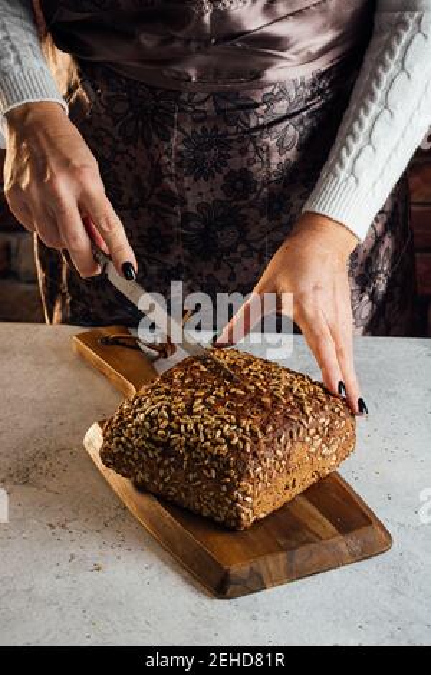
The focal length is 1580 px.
**Question:** Along the viewing direction, how far away is the seeded bread loaf? Tell me briefly.
**Answer:** Its depth is about 4.1ft.

**Question:** Estimate how far from the lens the knife is. Tell me briefly.
**Answer:** Estimated at 4.5ft.

**Question:** Tell me how far it is between the wooden cutting board at (249,550) and the knife at (158,313). Tell me briefly.
**Answer:** Estimated: 0.8ft.

**Question:** depth of the wooden cutting board
Tell me briefly.
**Answer:** Approximately 4.0ft.

**Question:** Tell me the distance between the camera and the point at (142,112). Tell me briefly.
**Answer:** Depth: 4.9ft.

**Question:** Tell me the distance from the viewpoint to the point at (147,171). Tell me briefly.
**Answer:** It's about 5.0ft away.

**Question:** Length of the straight line joining the point at (147,171) and the seeded bread loaf at (230,438)? Tell me briefly.
**Answer:** Around 1.3ft, point to point.

**Question:** Find which of the point at (342,557) and the point at (38,398) lies farther from the camera. Tell me briefly.
**Answer:** The point at (38,398), by depth.

